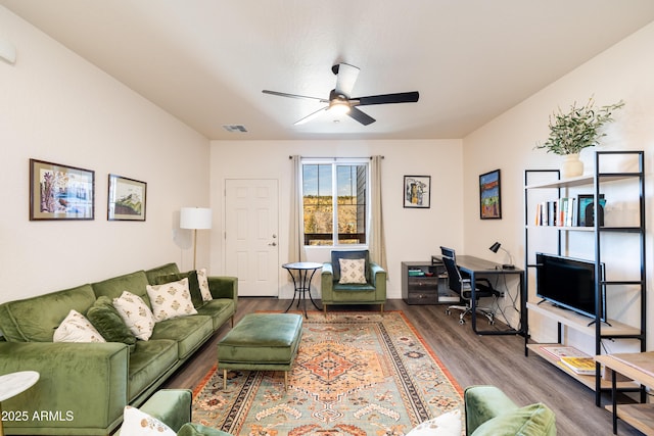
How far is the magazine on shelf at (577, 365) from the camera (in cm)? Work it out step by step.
Endpoints: (560, 361), (595, 362)
Actual size ~ 27.7 cm
Size in the image = sqrt((595 - 560)**2 + (362 - 361)**2) = 35 px
Focal length ~ 300 px
Depth = focal length * actual size / size in the image = 300 * 27.7 / 35 = 237.4 cm
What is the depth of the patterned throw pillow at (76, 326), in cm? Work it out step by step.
Endpoints: (53, 340), (106, 341)
Actual size ~ 34.9 cm
Size in the image = sqrt((106 - 53)**2 + (341 - 340)**2) = 53 px
Depth = focal length * actual size / size in the image = 300 * 34.9 / 53 = 197.5 cm
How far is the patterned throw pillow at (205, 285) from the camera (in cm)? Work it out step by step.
Endpoints: (200, 269), (207, 302)
Actual size ~ 40.3 cm
Size in the image = sqrt((207 - 200)**2 + (302 - 269)**2) = 34 px
Depth = focal length * actual size / size in the image = 300 * 40.3 / 34 = 355.6 cm
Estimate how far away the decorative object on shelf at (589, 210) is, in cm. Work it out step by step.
Endpoints: (591, 194), (591, 226)
Actual size ~ 25.6 cm
Size in the image = 226 - 194 = 32 px
Depth = focal length * actual size / size in the image = 300 * 25.6 / 32 = 240.0 cm
